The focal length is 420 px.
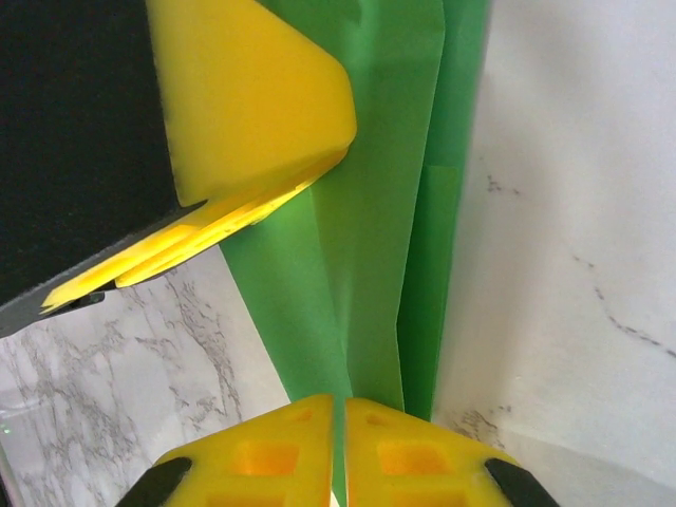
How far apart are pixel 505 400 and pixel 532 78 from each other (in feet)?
0.192

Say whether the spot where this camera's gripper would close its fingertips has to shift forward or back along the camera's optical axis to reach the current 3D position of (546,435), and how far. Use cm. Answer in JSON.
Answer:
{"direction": "back", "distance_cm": 2.0}

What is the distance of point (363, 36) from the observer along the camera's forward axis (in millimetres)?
83

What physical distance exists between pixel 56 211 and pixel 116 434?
0.548 feet

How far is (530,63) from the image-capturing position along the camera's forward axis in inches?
2.82

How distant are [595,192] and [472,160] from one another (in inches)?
0.85

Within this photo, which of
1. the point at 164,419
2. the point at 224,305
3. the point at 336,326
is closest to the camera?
the point at 336,326

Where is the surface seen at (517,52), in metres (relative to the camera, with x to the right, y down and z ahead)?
(0.032, -0.036, 0.073)

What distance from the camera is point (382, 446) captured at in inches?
2.74

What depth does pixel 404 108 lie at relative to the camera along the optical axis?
0.082 meters

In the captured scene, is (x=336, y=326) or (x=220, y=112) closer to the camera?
(x=220, y=112)

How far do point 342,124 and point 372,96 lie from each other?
1.1 cm

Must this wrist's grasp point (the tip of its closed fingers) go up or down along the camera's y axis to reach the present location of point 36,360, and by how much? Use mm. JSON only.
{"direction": "down", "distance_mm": 25}

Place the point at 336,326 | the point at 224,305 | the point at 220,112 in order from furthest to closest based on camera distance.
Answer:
the point at 224,305, the point at 336,326, the point at 220,112

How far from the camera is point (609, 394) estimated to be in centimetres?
6.7

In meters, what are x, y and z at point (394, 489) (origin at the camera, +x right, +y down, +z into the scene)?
(0.008, 0.032, 0.057)

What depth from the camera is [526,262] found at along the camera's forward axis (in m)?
0.074

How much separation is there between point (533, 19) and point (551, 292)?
47 mm

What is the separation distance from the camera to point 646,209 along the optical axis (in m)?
0.063

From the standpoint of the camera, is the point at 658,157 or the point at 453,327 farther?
the point at 453,327

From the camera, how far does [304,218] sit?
0.100 metres

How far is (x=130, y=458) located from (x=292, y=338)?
0.394ft

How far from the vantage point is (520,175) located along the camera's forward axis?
0.242ft

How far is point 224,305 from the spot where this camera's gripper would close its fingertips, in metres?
0.055

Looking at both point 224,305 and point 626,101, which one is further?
point 224,305

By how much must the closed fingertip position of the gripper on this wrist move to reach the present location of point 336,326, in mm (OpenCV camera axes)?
(-1, -19, 6)

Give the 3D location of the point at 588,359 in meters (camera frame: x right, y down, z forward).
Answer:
(0.042, 0.017, 0.069)
